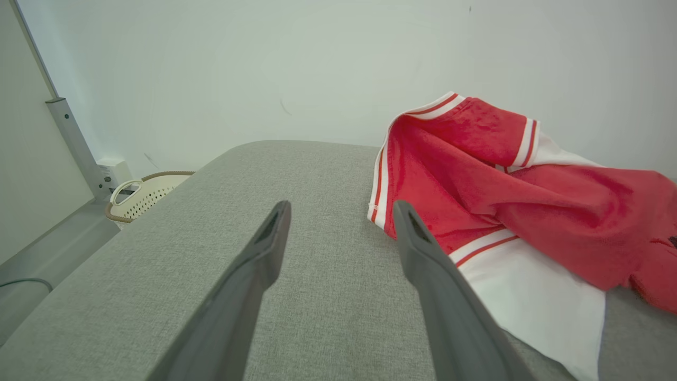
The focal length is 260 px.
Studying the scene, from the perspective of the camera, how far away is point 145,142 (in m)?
0.734

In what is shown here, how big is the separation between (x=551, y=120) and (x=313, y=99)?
1.720 feet

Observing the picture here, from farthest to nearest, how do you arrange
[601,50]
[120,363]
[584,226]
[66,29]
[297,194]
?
[66,29] → [601,50] → [297,194] → [584,226] → [120,363]

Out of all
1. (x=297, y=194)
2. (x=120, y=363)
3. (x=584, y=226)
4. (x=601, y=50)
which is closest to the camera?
(x=120, y=363)

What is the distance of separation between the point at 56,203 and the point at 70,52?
0.403 meters

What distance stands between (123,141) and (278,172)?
0.680 m

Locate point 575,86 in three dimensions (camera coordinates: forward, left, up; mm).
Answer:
(506, -485, 193)

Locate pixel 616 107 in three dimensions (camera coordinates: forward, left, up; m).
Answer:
(0.508, -0.584, 0.154)

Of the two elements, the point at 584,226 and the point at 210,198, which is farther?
the point at 210,198

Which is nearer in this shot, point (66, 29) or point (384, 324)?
point (384, 324)

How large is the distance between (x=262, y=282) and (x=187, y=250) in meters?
0.202

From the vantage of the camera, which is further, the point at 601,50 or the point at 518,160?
the point at 601,50

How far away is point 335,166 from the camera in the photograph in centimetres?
37.4

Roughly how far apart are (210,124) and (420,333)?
2.236 ft

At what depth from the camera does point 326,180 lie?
337 mm

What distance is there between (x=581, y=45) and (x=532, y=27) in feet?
0.343

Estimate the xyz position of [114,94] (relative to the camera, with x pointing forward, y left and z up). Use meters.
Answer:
(0.680, 0.605, 0.234)

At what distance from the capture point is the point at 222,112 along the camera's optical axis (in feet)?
2.143

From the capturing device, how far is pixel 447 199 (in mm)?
226

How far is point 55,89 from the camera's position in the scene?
26.35 inches

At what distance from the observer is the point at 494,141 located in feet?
0.753

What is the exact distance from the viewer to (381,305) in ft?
0.622

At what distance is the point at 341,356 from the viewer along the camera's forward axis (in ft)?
0.536
